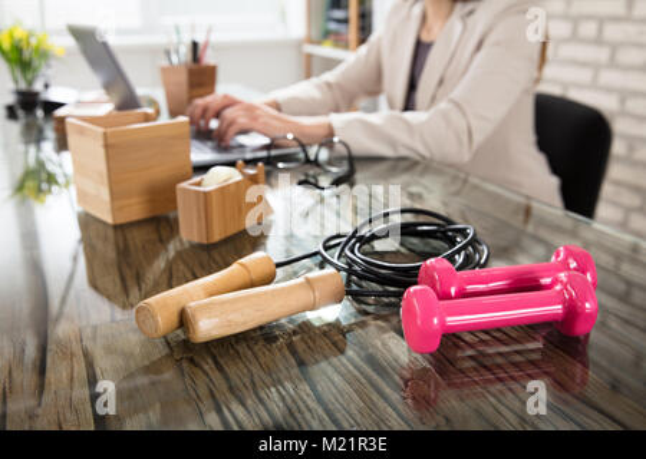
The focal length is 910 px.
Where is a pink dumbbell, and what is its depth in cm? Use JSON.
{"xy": [498, 311], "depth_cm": 73.0}
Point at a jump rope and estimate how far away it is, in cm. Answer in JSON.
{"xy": [313, 289], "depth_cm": 77.3}
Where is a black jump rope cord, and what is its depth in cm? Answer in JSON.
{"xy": [395, 273], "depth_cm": 83.9}
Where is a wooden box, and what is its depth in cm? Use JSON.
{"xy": [128, 164], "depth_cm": 97.6}
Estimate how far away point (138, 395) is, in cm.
67.8
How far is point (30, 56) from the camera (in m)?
1.787
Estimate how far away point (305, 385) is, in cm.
69.1
